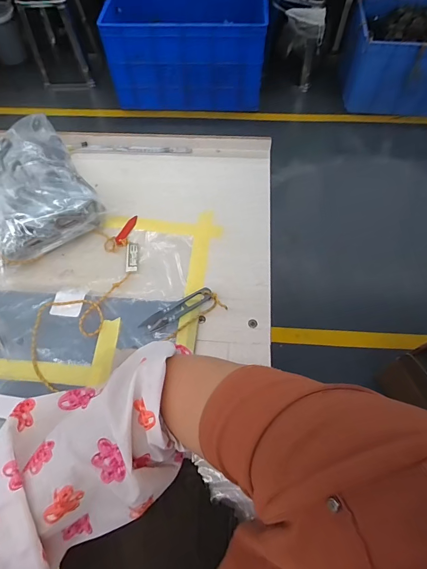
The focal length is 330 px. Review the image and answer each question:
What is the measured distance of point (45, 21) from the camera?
7.163 ft

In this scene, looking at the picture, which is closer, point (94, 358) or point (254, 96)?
point (94, 358)

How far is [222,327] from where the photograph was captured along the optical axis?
1.430 ft

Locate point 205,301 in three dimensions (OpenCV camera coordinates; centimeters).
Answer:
(-1.1, 2.3, 44.6)

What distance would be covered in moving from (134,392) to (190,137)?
49.0cm

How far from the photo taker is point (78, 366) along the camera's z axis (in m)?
0.40

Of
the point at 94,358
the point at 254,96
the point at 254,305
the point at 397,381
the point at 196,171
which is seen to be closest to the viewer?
the point at 94,358

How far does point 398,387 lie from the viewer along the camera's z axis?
106.4cm

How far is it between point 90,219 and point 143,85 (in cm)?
169.7

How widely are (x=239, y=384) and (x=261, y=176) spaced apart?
431 millimetres

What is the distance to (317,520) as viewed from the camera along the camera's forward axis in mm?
158

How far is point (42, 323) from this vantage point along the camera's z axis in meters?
0.43

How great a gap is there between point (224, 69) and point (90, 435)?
1991 mm

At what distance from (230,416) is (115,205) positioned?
413 millimetres

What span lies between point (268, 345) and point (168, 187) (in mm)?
312

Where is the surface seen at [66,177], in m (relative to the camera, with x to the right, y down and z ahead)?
(-0.215, -0.156, 0.487)

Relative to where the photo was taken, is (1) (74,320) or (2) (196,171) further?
(2) (196,171)

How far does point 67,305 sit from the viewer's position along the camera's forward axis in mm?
442

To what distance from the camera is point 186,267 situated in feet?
1.57

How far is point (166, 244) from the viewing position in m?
0.50

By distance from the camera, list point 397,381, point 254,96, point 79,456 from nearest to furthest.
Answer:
point 79,456
point 397,381
point 254,96

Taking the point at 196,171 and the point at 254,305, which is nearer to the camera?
the point at 254,305

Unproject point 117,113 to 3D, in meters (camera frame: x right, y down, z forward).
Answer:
(-0.648, -1.156, 2.244)
